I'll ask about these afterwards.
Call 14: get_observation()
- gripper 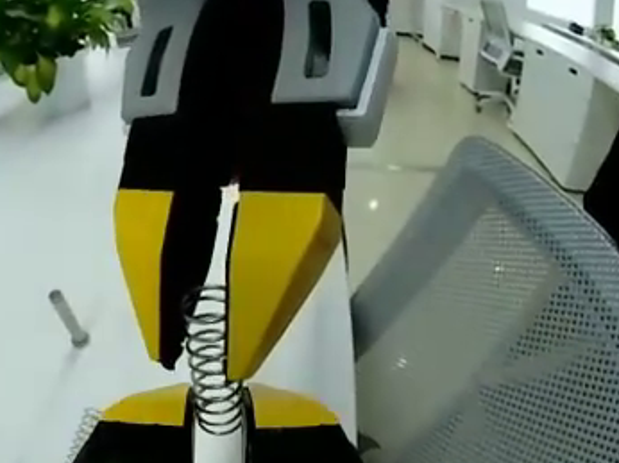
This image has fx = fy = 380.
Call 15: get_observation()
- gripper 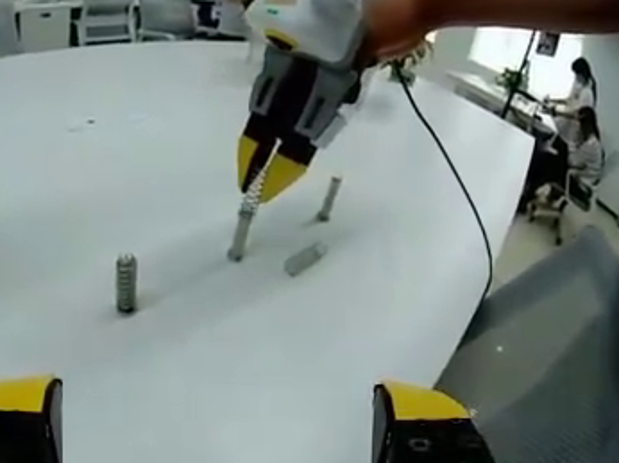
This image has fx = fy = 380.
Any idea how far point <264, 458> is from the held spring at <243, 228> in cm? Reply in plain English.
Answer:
Roughly 19.7 cm in a straight line.
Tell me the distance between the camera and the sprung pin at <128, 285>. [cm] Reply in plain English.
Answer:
24.8 cm.
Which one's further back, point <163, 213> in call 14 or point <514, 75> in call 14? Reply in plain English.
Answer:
Point <514, 75> in call 14.
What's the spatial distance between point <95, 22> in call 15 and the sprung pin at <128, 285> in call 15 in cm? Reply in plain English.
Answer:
Approximately 300.6 cm.
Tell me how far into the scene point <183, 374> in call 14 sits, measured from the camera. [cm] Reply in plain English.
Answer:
Its depth is about 24.9 cm.
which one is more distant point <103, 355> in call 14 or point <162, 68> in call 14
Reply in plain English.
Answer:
point <103, 355> in call 14
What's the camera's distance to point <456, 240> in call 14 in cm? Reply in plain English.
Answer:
Looks like 25.0 cm.
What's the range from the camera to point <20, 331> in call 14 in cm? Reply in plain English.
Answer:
I'd say 25.0 cm.
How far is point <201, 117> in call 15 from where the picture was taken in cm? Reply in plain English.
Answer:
I'd say 62.6 cm.
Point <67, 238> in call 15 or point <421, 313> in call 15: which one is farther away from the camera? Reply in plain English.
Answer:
Point <421, 313> in call 15.
